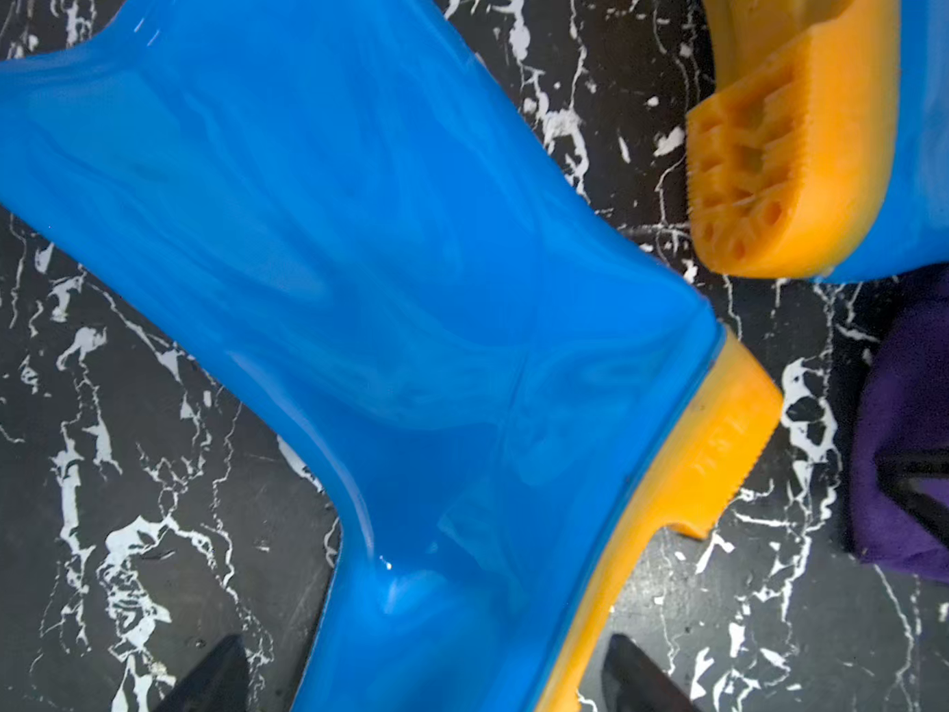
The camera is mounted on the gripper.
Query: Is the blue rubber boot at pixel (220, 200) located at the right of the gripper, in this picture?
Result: Nope.
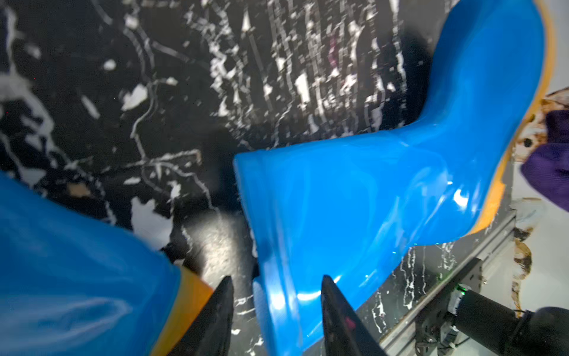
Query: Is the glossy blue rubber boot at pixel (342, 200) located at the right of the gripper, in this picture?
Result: Yep.
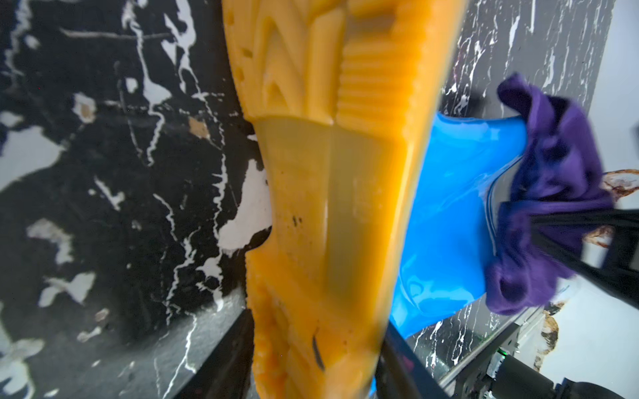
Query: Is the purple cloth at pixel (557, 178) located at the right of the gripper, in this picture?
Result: Yep.
